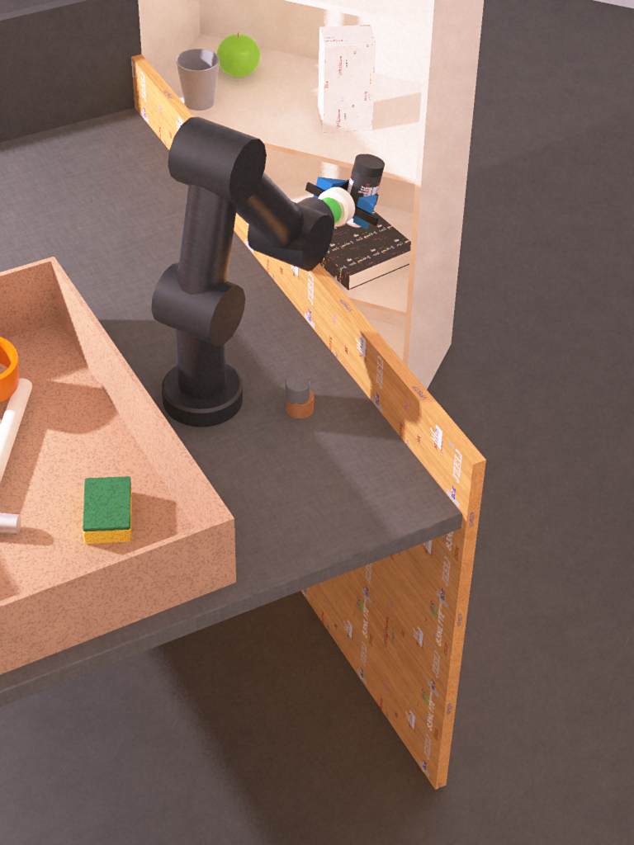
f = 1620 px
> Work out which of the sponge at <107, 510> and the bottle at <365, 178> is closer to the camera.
The nearer one is the sponge.
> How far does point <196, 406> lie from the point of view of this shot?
Point <196, 406> sits about 2.28 meters away.
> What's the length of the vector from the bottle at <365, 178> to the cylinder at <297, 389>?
roughly 0.42 meters
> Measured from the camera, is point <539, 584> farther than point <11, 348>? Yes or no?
Yes.
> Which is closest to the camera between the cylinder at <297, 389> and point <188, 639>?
The cylinder at <297, 389> is closer.
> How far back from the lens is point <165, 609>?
Its depth is about 2.06 meters.
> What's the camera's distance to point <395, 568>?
2.47 meters or so.
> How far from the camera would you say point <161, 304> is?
The camera is 2.19 meters from point <161, 304>.
